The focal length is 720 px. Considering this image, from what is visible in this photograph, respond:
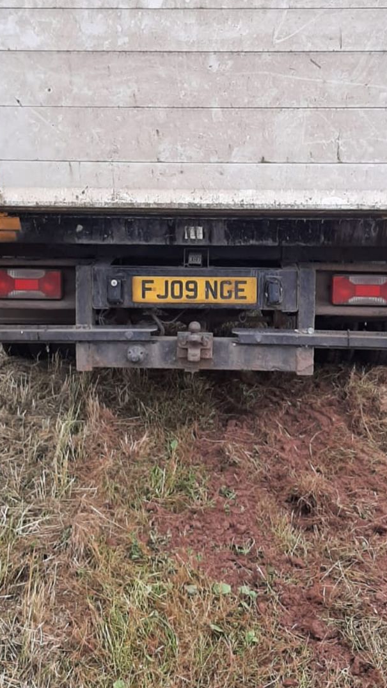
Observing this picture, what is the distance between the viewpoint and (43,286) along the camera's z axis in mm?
3719

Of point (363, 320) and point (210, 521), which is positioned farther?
point (363, 320)

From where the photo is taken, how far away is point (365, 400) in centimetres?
414

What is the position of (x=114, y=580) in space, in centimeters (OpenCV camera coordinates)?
(-29, 86, 272)

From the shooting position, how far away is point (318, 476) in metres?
3.42

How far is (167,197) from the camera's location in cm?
331

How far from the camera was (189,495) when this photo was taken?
330 centimetres

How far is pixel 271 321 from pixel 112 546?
1668 mm

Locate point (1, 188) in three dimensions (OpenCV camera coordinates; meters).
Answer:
(-0.90, -0.73, 3.32)

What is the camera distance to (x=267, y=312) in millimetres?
4110

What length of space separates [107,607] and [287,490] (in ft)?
3.56

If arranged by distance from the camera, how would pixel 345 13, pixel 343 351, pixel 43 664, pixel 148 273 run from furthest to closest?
pixel 343 351, pixel 148 273, pixel 345 13, pixel 43 664

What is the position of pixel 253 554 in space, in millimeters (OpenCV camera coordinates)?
(238, 827, 2957)

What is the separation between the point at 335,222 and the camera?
3404 millimetres

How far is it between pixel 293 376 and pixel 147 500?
1.65 meters

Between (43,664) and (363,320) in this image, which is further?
(363,320)

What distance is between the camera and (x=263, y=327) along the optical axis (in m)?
3.89

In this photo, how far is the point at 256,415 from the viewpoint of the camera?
4079 mm

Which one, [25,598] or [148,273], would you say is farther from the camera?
[148,273]

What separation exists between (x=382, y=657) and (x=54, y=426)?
1.97 metres

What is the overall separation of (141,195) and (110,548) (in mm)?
1549

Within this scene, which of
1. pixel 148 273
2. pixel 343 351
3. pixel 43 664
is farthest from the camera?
pixel 343 351

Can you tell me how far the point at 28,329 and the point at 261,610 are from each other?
1807 mm
